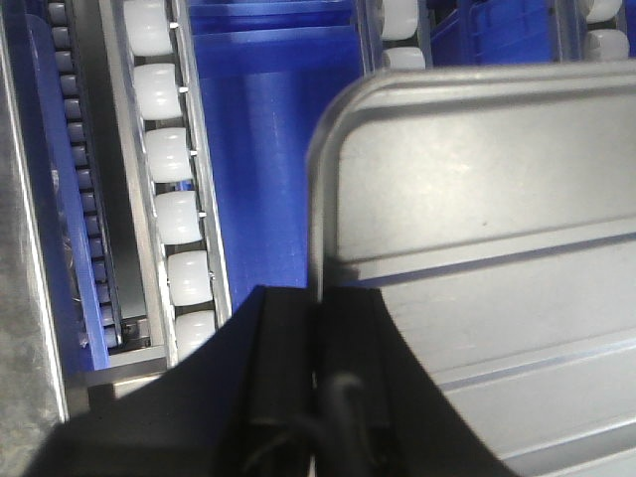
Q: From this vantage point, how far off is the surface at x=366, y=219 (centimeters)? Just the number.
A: 12.6
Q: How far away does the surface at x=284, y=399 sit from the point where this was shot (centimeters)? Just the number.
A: 8.1
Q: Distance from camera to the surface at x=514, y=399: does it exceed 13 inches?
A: No
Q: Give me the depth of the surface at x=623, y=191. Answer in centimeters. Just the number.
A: 14.3
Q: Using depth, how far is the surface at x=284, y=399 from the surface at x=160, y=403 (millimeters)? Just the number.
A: 21
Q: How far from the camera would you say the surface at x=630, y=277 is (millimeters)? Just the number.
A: 160
